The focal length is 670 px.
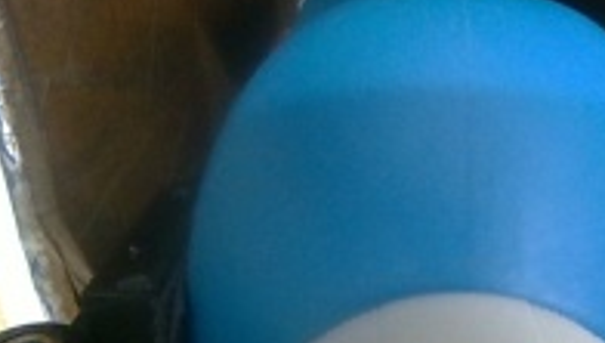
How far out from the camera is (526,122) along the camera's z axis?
0.067 m

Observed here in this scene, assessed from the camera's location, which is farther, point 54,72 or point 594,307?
point 54,72

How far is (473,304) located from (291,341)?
0.020 m

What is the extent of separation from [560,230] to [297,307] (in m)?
0.028

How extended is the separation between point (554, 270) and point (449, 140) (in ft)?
0.055

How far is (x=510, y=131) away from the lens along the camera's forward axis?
6.7 cm

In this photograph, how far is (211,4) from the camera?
153mm

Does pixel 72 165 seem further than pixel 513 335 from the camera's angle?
Yes

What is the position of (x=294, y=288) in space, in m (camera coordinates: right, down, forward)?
(-0.001, 0.012, 0.070)

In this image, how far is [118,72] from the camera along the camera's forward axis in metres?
0.105

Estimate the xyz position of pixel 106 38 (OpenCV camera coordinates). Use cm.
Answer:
(-2.9, -2.0, 10.1)

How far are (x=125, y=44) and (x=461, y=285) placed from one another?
0.224 feet

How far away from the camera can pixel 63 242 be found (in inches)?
3.29

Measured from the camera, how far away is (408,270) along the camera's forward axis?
6.6 cm

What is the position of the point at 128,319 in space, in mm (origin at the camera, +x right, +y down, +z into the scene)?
(-18, 16, 71)

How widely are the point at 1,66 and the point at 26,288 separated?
0.246m

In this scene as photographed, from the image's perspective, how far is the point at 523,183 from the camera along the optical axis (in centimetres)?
6.6

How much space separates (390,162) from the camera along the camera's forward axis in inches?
2.64

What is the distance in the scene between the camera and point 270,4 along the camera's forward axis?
0.715 feet
